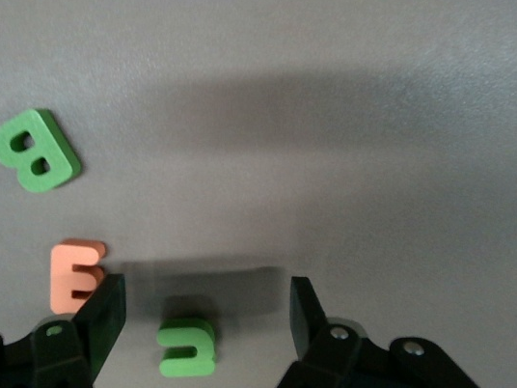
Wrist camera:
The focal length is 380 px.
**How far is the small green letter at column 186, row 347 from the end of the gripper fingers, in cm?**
2.3 cm

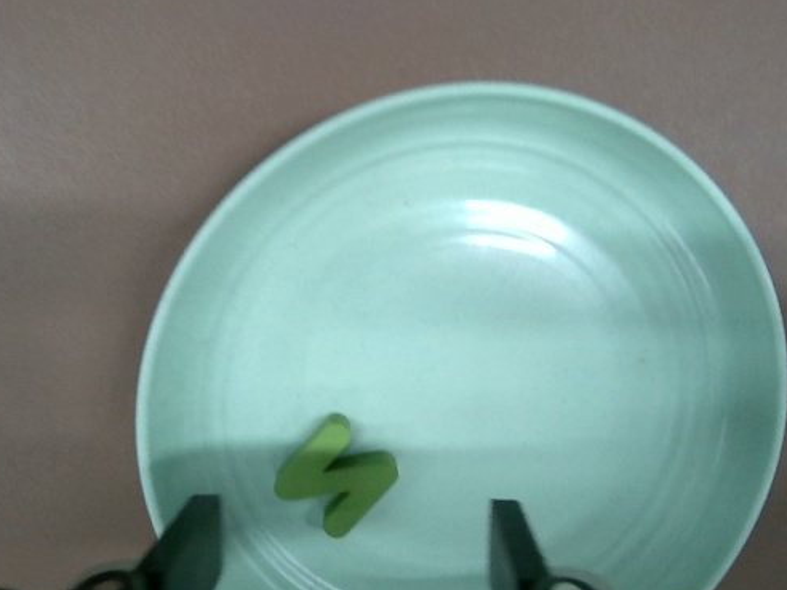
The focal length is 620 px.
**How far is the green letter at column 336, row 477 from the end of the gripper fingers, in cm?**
3.2 cm

